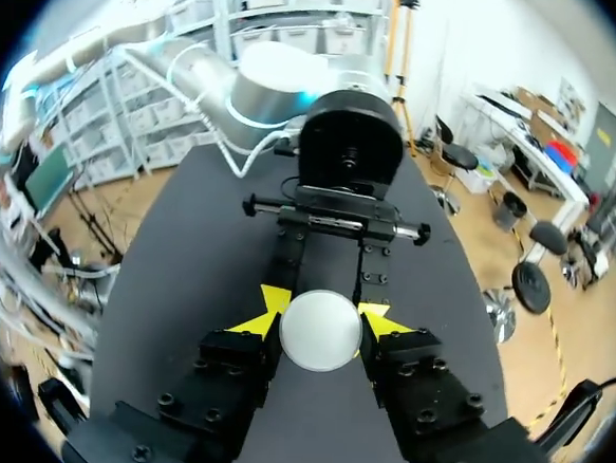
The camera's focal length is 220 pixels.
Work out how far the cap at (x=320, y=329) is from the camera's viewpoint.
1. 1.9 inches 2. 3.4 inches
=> 2.
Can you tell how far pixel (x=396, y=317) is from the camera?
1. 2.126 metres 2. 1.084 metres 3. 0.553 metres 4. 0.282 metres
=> 4.
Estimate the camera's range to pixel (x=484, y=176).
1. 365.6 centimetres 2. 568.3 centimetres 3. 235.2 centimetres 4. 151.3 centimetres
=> 4.
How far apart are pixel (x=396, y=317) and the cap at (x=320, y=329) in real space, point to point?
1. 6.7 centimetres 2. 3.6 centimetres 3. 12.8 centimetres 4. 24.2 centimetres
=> 4.
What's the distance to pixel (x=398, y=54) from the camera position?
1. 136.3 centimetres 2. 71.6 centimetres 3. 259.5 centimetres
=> 1.
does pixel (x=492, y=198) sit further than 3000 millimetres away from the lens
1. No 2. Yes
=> 1.
